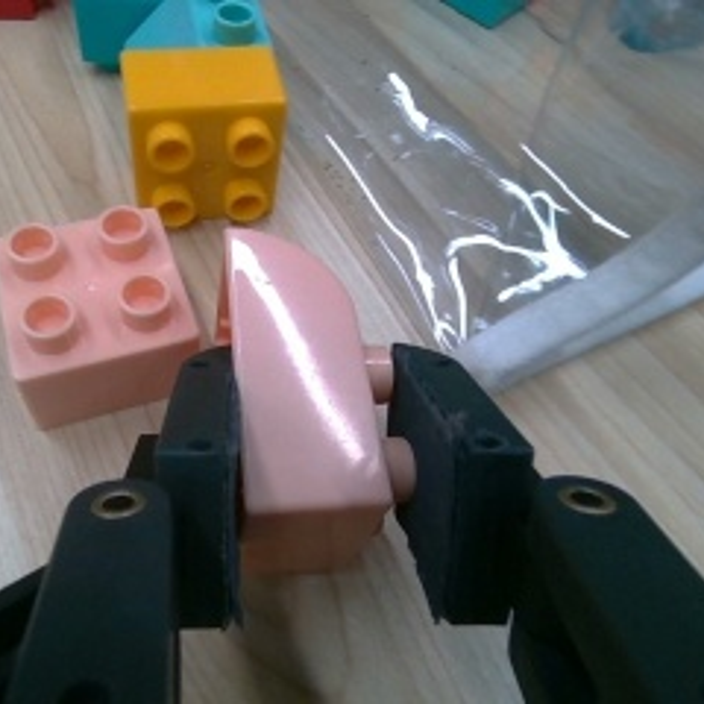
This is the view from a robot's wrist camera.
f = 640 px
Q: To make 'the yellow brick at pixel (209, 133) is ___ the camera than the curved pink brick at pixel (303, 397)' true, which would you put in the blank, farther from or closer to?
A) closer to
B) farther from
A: B
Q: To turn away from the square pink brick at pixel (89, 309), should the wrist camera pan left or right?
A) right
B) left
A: A
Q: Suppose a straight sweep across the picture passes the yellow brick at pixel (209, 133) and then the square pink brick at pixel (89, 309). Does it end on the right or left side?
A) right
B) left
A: B
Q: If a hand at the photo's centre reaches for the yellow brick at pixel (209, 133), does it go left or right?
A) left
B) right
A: A
